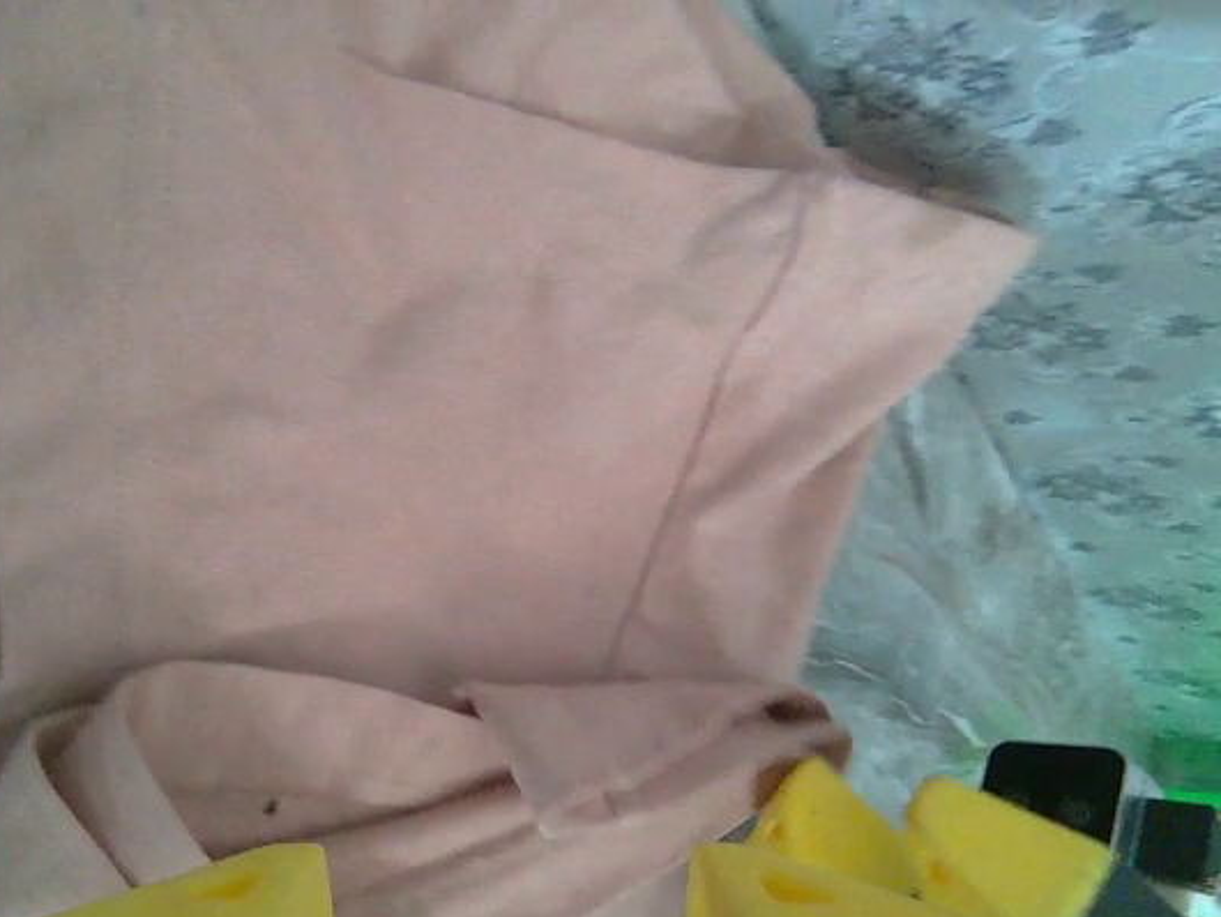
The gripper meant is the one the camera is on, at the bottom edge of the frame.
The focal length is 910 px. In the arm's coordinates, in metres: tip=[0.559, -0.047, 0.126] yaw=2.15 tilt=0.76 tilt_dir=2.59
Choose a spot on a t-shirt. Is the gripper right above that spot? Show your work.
T-shirt: at (372, 392)
Going straight down, the gripper lands at: (167, 689)
Gap right in the picture ≈ 0.049 m
Gap up in the picture ≈ 0.054 m
Picture right, in the arm's axes = (cos(yaw), sin(yaw)) = (cos(2.15), sin(2.15)) = (-0.547, 0.837)
Picture up, in the arm's axes = (-sin(yaw), cos(yaw)) = (-0.837, -0.547)
Move = gap right × picture right + gap up × picture up = 0.049 × (-0.547, 0.837) + 0.054 × (-0.837, -0.547) = (-0.072, 0.011) m
New position = tip + move = (0.559, -0.047) + (-0.072, 0.011) = (0.487, -0.036) m
Distance to move = √((-0.072)² + 0.011²) = 0.073 m
Lined up (within 0.02 m)? 0.073 ≥ 0.02, so no
